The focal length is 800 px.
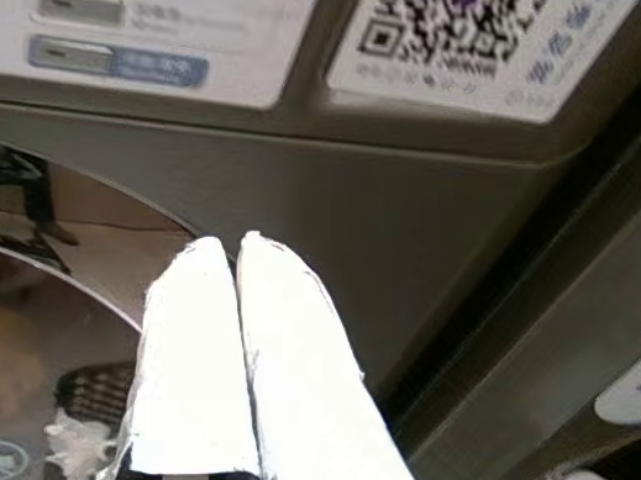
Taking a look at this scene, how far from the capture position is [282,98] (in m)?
0.321

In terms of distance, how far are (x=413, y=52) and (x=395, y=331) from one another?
19.2cm

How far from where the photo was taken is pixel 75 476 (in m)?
0.547

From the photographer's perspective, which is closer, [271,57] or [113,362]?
[271,57]

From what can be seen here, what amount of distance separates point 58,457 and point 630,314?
35.4cm

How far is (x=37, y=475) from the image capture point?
534 millimetres

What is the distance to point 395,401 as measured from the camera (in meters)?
0.589

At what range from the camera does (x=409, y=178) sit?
37.4 cm

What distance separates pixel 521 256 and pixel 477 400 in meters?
0.103

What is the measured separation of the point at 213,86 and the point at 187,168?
0.044 metres

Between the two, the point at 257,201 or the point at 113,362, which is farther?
the point at 113,362

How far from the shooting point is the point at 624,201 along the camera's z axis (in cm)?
43.8

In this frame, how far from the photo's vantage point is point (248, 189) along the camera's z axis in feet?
1.173

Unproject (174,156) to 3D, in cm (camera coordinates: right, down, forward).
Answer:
(-6.0, -3.4, 33.3)

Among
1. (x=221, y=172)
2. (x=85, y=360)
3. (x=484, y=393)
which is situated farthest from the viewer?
(x=484, y=393)

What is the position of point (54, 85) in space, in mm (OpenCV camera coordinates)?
(-97, -56, 290)

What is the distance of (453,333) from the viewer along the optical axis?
54.5 centimetres

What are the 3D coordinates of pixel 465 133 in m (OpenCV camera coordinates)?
(0.057, -0.043, 0.360)

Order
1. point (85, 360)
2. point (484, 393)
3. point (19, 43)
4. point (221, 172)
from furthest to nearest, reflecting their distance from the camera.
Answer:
1. point (484, 393)
2. point (85, 360)
3. point (221, 172)
4. point (19, 43)

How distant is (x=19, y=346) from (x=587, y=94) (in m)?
0.301

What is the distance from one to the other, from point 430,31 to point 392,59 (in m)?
0.016

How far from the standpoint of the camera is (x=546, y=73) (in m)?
0.344
